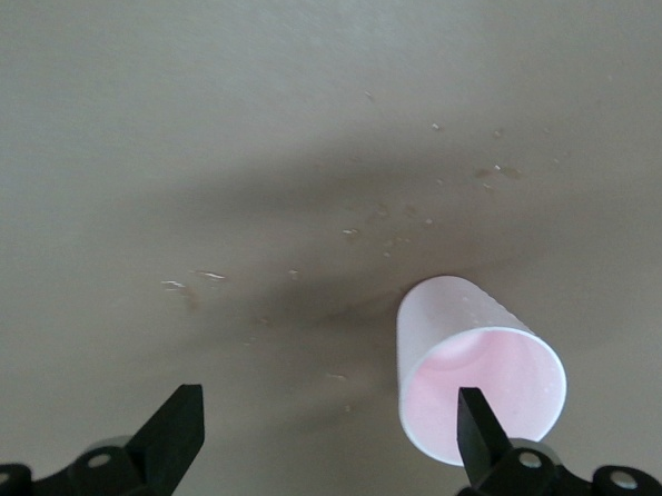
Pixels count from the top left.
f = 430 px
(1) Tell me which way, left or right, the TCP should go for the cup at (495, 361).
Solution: Right!
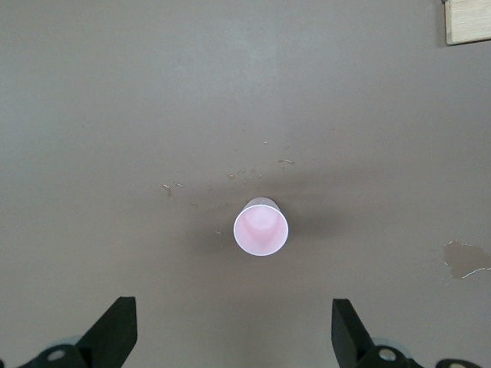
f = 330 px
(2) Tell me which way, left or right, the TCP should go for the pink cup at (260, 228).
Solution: Right!
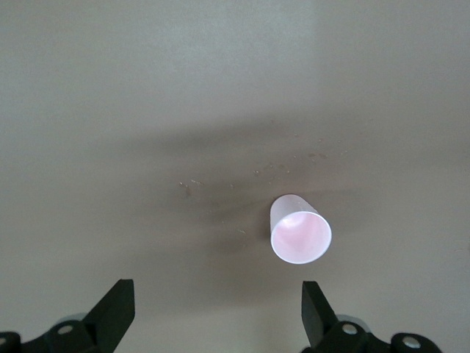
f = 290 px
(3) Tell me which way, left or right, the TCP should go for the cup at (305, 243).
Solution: Right!
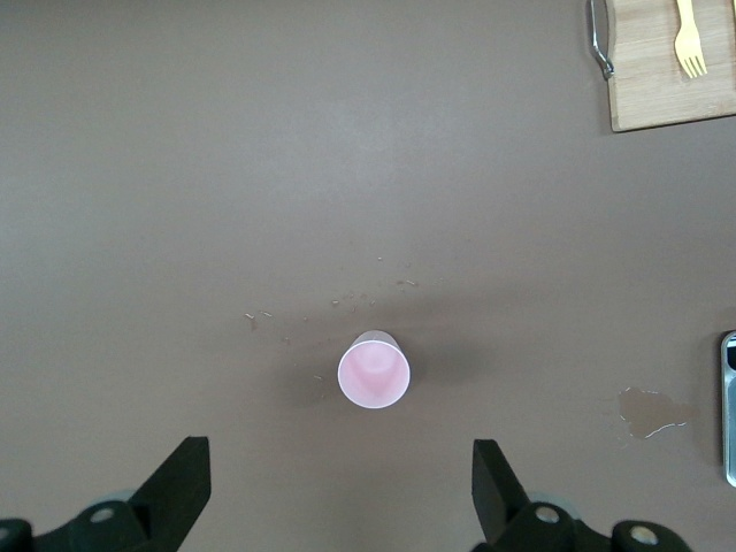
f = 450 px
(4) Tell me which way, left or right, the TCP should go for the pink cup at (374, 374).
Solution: Right!
